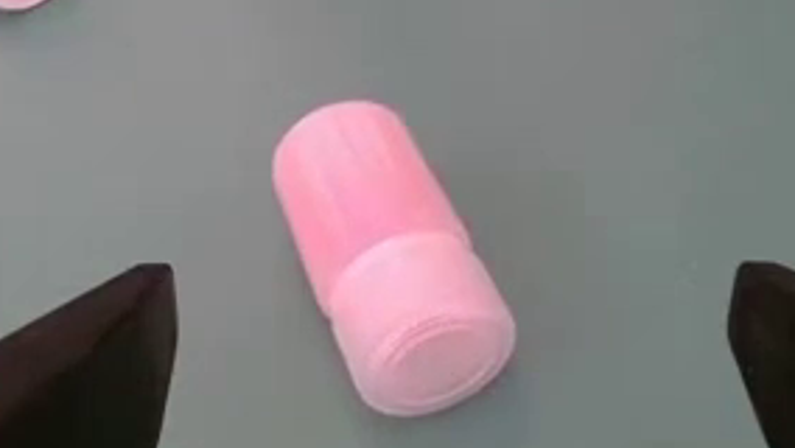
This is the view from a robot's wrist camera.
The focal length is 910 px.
The pink bottle measures 3.1 centimeters across.
Physically, the pink bottle is about 6.8 centimeters in length.
